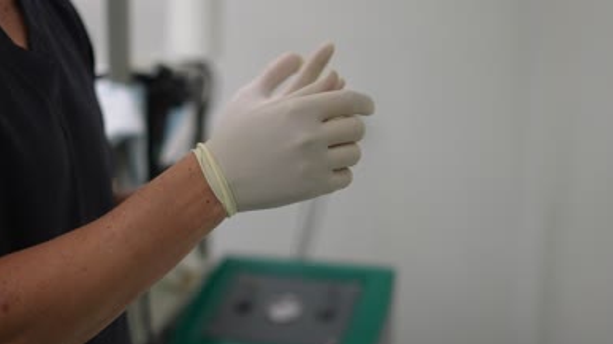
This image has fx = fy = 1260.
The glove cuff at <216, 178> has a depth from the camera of 1.20 m.
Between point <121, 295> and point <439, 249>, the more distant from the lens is point <439, 249>.
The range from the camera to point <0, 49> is 1.25 m.
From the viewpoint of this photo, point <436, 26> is 2.46 m away.
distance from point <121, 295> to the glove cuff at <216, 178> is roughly 0.14 m
